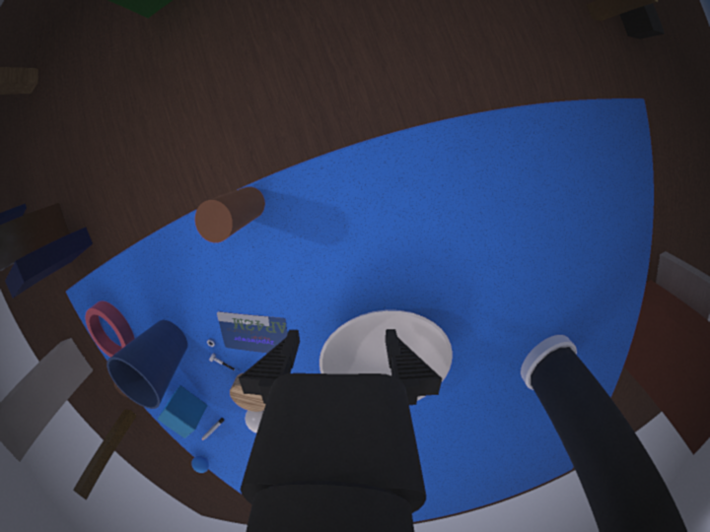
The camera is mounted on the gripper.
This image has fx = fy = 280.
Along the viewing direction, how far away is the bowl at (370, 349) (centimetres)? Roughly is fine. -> 31 centimetres
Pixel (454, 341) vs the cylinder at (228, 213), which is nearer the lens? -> the cylinder at (228, 213)
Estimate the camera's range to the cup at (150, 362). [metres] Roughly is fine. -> 0.24 metres
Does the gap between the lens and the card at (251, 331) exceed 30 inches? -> no
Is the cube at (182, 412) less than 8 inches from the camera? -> no
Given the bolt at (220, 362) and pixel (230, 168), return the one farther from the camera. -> pixel (230, 168)
